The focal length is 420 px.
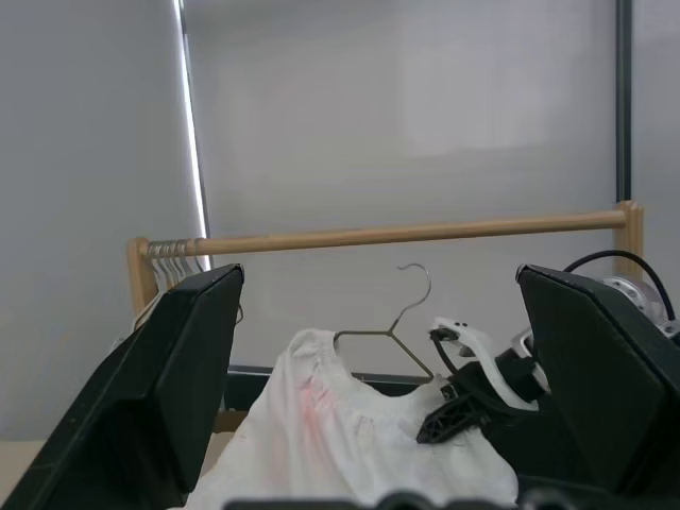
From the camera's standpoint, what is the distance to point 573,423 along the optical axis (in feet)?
0.275

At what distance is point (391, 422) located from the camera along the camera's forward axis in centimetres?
40.6

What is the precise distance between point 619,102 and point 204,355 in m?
1.146

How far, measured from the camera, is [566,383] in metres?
0.086

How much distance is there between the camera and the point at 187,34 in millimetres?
1248

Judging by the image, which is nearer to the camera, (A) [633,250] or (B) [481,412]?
(B) [481,412]

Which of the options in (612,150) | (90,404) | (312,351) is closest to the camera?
(90,404)

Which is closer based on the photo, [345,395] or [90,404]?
[90,404]

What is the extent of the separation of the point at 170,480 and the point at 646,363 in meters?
0.080

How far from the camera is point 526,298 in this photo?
105 mm

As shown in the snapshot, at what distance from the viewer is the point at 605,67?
961mm

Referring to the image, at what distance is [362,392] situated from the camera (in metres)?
0.436

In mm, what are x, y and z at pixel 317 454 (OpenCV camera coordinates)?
(-19, 192, 404)

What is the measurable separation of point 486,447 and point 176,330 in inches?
14.12

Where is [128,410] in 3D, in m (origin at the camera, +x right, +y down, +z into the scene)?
(-0.031, 0.023, 0.061)

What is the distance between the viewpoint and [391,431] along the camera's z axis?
0.400m

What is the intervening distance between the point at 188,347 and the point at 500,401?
0.336m

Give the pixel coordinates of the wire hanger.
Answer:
(391, 332)
